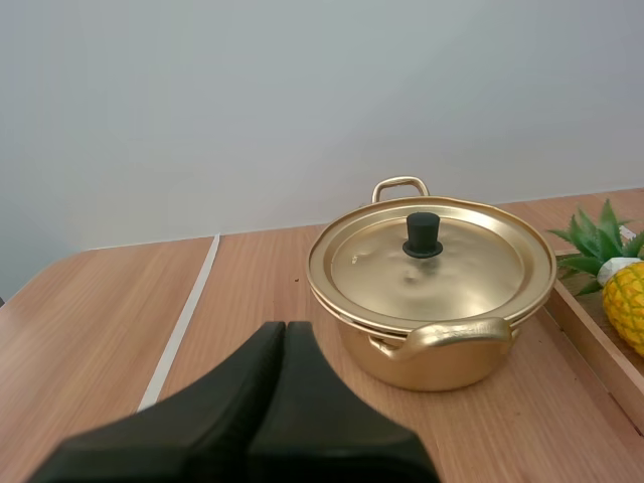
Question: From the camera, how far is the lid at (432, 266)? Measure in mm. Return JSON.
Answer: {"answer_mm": 262}

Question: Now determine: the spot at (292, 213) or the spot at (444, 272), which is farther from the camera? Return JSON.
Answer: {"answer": "spot at (292, 213)"}

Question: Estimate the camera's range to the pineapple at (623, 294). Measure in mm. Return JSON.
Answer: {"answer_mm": 251}

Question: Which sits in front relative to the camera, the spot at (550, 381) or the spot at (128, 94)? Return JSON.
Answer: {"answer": "spot at (550, 381)"}

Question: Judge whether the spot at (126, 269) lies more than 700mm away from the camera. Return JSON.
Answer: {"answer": false}

